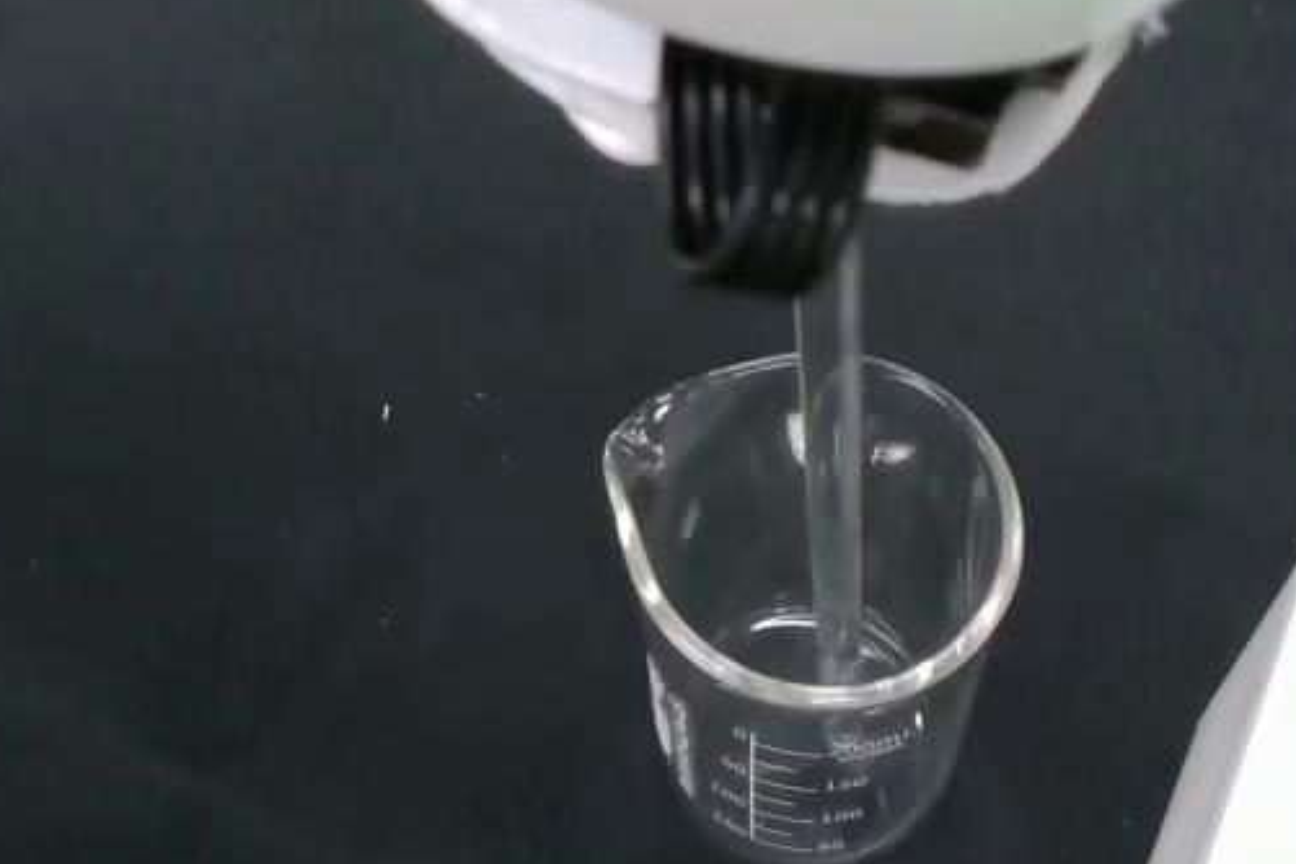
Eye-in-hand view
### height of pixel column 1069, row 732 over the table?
0 mm

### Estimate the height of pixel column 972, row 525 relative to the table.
85 mm

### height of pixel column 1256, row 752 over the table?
86 mm

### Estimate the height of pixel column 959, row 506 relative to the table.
84 mm

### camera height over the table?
330 mm

